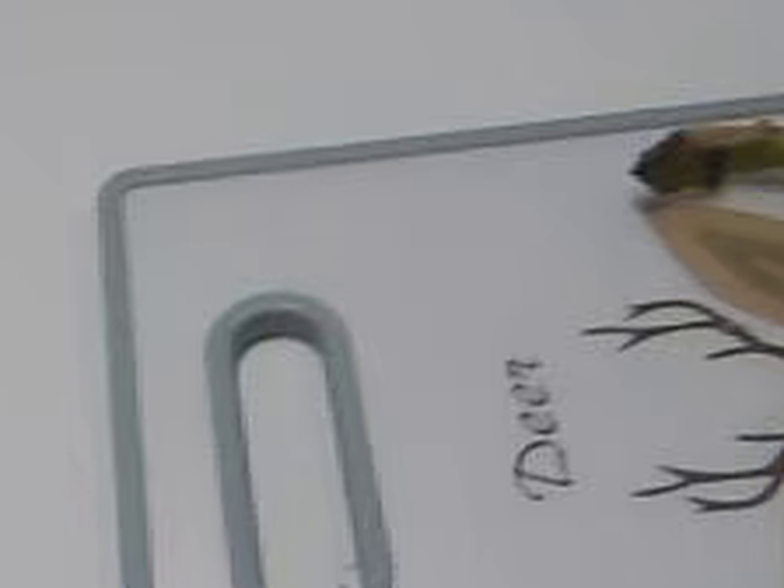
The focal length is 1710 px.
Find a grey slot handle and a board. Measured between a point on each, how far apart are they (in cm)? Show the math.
Grey slot handle: pixel (264, 316), depth ≈ 48.5 cm
Board: pixel (575, 432), depth ≈ 45.1 cm
Difference in the image plane ≈ 8.6 cm
Depth difference = 48.5 − 45.1 = 3.4 cm
Total distance = √(difference in the image plane² + depth difference²) = √(8.6² + 3.4²) = 9.2 cm
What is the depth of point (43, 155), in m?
0.542
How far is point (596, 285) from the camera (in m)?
0.483
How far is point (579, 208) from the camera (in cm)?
50.3
